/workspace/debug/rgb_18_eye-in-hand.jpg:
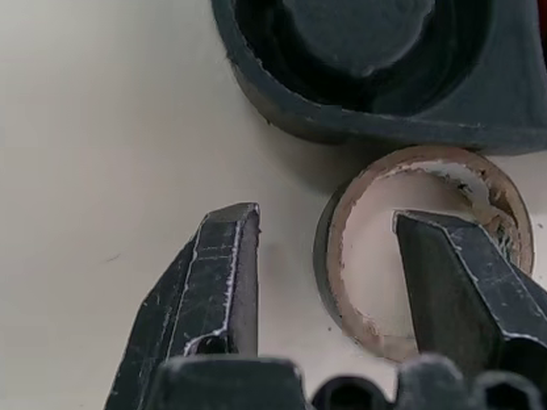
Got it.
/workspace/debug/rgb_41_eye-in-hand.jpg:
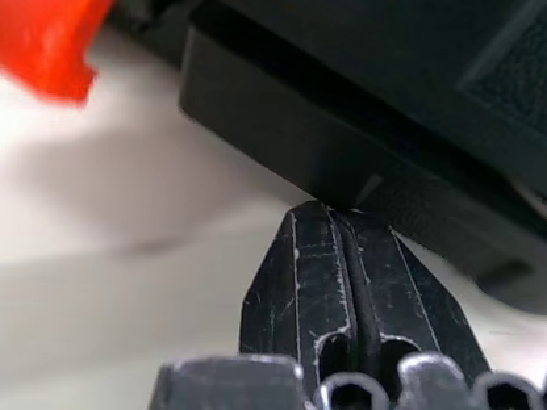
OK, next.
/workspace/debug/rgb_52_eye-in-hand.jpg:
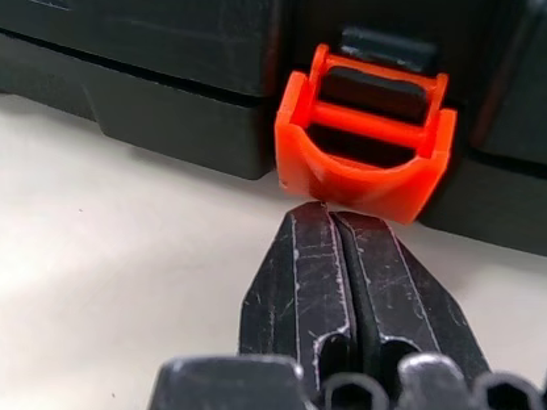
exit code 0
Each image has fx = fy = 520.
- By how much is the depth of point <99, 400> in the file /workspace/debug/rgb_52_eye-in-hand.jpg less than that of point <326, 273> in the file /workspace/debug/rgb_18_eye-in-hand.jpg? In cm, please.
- 2.6 cm
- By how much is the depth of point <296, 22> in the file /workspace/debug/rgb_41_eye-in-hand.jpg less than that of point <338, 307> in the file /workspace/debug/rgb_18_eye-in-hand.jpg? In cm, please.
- 4.8 cm
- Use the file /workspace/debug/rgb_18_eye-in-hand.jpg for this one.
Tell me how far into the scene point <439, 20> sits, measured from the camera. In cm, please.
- 11.7 cm
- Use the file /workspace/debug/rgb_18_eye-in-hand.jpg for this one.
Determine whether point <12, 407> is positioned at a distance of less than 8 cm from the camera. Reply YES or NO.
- NO
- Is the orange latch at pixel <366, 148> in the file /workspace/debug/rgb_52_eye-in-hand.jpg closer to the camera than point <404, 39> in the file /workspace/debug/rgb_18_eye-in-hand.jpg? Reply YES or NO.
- YES
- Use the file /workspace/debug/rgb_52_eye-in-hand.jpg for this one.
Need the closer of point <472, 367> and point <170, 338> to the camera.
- point <472, 367>
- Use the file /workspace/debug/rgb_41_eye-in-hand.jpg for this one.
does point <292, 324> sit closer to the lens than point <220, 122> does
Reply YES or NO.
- YES
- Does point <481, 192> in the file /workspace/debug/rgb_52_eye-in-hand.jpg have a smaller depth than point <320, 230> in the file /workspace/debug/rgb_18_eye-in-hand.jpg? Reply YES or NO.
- YES
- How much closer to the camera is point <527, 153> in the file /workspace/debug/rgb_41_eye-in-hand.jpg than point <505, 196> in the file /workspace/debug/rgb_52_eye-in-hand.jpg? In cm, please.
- 2.5 cm
